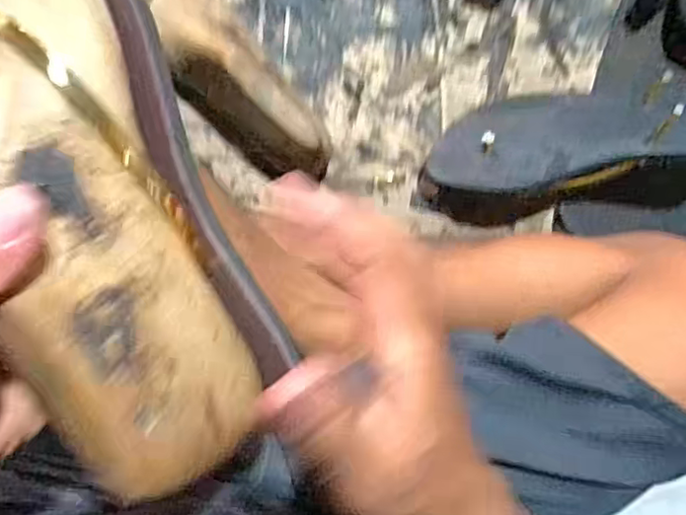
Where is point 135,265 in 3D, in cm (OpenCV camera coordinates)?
(-7.5, 0.3, 21.9)

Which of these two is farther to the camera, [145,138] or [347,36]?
[347,36]

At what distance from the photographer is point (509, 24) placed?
586mm

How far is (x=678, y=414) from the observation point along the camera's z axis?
0.376m

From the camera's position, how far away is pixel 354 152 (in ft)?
1.889

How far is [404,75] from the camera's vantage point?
583 millimetres

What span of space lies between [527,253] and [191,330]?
288 millimetres

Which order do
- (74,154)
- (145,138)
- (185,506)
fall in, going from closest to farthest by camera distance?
(74,154), (145,138), (185,506)

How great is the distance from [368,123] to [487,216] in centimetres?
13.9

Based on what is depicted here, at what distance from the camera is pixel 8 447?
9.07 inches

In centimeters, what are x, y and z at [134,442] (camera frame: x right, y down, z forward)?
(-7.3, 6.5, 20.8)

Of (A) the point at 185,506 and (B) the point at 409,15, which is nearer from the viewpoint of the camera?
(A) the point at 185,506

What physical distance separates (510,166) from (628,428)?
23.8cm

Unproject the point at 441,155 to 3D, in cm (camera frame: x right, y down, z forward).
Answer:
(8.7, -8.9, 56.5)

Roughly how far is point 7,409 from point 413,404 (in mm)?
156

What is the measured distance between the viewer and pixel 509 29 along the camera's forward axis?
587 mm

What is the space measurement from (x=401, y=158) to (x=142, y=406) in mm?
416

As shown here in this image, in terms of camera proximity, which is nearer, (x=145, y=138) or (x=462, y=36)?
(x=145, y=138)

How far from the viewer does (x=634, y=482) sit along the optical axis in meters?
0.400

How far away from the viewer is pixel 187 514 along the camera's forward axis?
342mm

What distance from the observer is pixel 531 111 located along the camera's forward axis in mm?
547

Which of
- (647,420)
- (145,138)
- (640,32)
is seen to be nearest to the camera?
(145,138)

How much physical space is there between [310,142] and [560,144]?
211mm
